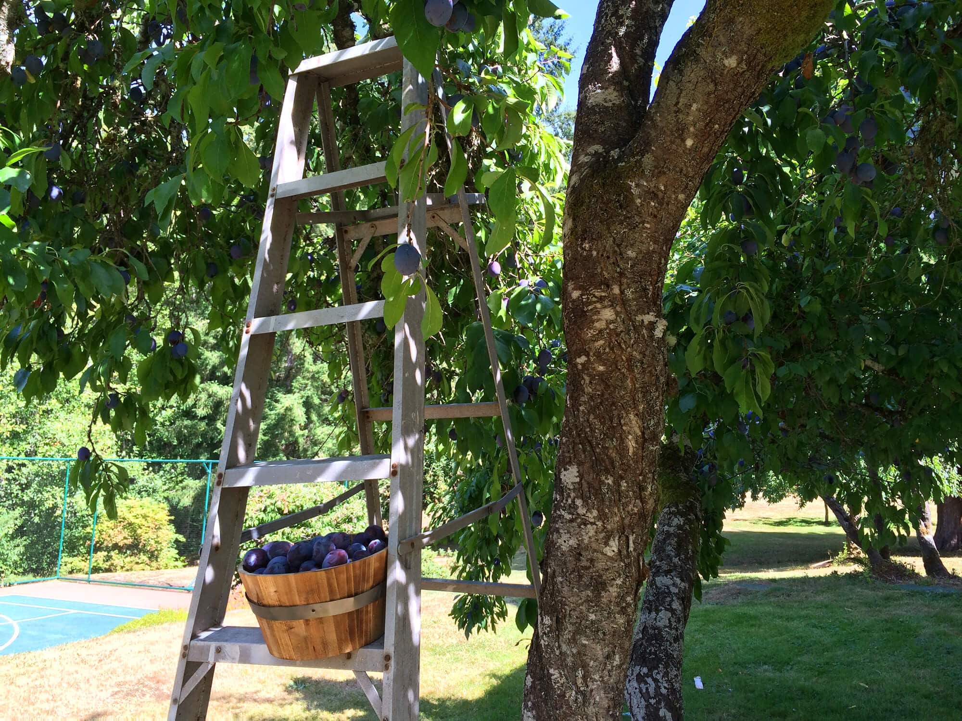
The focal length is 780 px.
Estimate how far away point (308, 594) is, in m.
1.469
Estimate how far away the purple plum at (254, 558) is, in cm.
157.8
